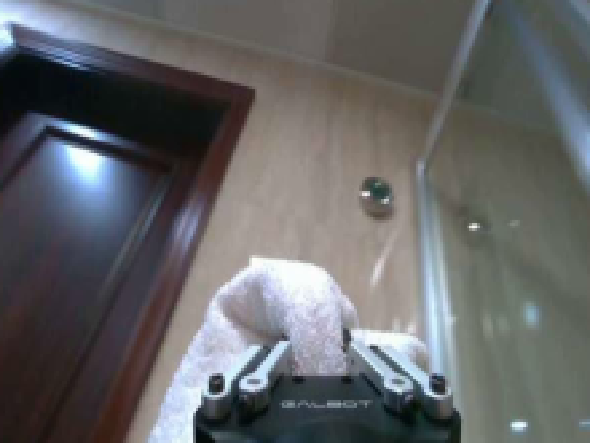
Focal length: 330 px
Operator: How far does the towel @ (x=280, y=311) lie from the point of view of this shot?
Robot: 8.3 inches
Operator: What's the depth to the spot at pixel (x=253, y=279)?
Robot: 8.8 inches
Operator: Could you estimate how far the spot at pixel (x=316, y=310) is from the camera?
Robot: 8.1 inches
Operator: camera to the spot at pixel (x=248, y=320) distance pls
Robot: 8.7 inches
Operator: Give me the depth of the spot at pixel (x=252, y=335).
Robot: 8.7 inches
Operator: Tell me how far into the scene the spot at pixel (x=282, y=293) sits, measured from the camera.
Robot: 8.4 inches
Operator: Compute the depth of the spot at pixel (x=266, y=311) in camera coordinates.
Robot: 8.6 inches
